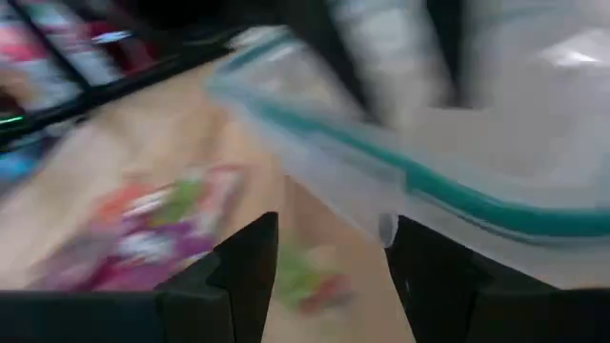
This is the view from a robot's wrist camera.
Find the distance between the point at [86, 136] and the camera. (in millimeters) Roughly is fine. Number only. 482
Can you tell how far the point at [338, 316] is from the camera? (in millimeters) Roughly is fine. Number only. 139
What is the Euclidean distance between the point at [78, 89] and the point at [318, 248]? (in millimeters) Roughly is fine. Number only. 625
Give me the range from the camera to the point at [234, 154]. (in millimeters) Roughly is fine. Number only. 283
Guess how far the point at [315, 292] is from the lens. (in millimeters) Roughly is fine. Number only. 153
